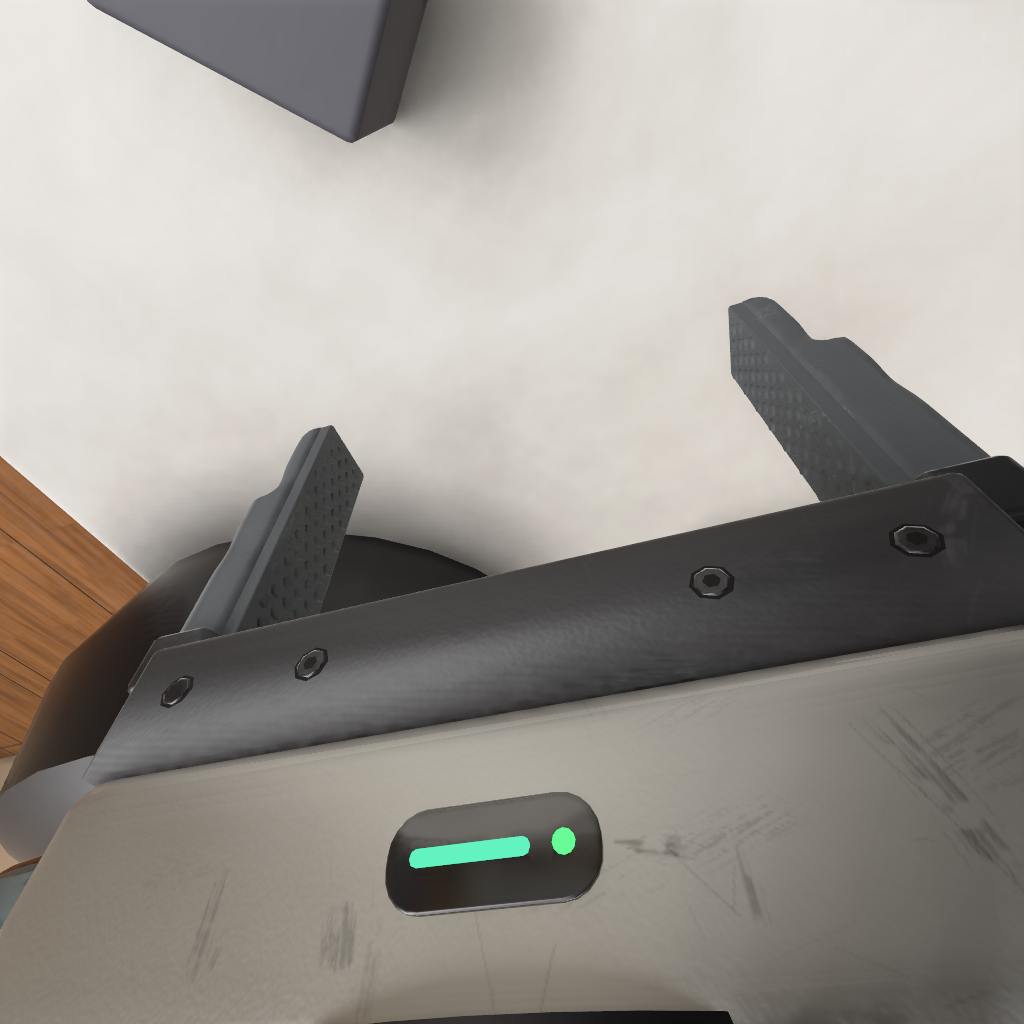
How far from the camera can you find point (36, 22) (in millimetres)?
133

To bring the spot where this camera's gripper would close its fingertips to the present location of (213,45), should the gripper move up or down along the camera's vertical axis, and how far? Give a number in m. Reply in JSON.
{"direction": "up", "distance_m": 0.055}

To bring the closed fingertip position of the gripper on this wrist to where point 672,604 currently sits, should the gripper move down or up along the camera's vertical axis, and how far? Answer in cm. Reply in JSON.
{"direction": "down", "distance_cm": 4.2}

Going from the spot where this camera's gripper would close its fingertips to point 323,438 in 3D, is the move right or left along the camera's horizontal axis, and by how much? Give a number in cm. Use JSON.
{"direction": "left", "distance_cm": 5.7}

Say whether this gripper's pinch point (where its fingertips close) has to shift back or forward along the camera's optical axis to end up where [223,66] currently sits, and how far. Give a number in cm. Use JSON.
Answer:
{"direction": "back", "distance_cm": 4.9}

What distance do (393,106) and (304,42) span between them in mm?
41

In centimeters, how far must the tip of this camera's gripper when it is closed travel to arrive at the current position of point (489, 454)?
7.0

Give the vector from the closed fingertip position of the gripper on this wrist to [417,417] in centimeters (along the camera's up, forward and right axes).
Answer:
(0.5, 5.7, -4.1)

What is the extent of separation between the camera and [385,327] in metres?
0.18

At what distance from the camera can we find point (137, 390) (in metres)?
0.20

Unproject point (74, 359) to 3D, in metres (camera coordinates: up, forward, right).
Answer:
(0.055, 0.190, -0.157)

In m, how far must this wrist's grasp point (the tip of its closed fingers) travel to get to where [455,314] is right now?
0.05

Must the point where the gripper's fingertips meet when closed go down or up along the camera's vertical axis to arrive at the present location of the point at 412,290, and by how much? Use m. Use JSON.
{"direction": "up", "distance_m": 0.042}

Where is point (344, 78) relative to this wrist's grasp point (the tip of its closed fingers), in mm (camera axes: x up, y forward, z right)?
(51, -48, -36)

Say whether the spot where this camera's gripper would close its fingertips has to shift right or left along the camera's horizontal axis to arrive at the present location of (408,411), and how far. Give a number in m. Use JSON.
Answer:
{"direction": "left", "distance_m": 0.044}

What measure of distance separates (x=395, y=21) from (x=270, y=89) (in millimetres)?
28

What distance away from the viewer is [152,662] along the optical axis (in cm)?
7.8

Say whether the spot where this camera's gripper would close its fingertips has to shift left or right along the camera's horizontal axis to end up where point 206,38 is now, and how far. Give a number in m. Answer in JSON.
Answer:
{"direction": "left", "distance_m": 0.060}

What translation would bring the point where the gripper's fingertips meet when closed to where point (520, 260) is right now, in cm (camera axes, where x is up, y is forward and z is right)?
(4.9, 2.0, -0.1)

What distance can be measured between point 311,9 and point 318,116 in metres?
0.02
